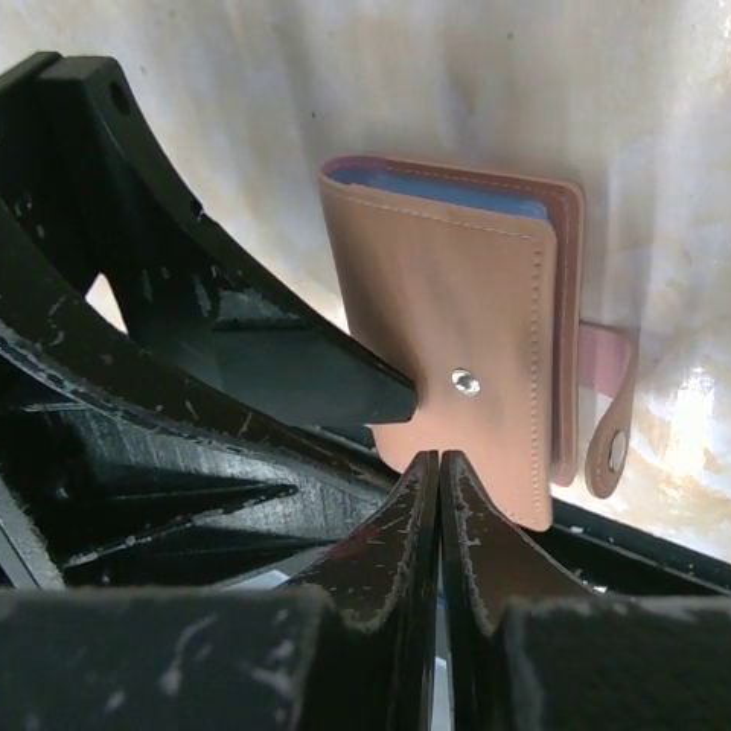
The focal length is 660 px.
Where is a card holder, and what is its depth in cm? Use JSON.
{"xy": [456, 270], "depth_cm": 16.1}
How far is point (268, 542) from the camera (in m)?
0.160
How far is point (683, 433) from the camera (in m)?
0.186
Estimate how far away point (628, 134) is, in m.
0.145
